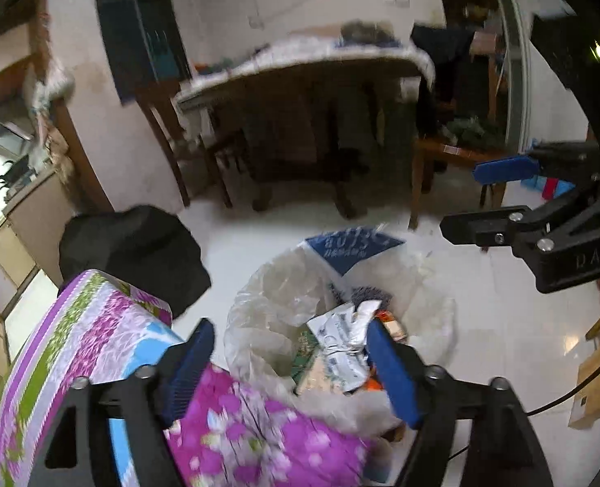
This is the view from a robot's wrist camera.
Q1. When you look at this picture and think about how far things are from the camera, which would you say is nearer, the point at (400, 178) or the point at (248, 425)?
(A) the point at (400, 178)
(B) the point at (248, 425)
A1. B

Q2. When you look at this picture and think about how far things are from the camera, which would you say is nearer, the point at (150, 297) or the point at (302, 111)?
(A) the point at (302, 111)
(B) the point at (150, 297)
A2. B

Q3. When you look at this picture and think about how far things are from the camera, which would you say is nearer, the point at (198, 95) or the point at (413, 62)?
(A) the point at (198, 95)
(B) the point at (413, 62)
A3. B

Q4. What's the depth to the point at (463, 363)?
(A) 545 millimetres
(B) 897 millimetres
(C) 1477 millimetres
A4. A

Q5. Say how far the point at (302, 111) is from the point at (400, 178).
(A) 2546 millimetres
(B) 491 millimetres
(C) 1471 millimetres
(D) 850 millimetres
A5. D

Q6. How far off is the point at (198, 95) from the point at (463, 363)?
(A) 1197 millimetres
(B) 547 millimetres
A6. A

